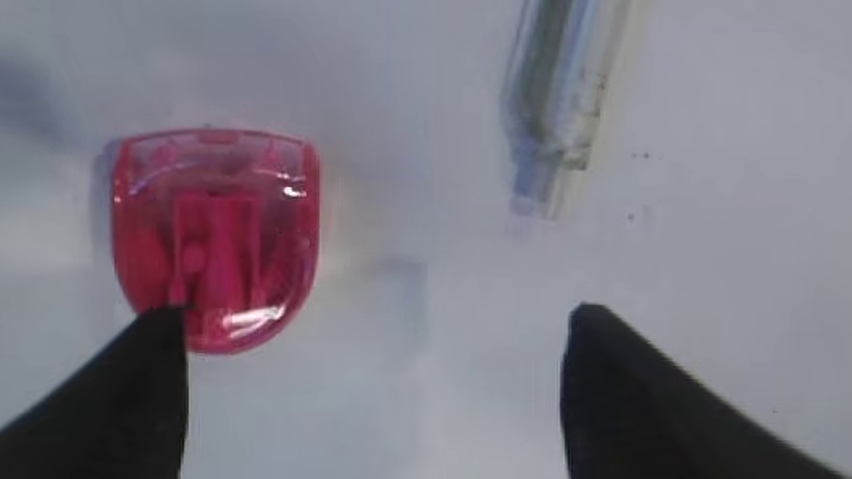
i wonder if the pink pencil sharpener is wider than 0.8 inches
Yes
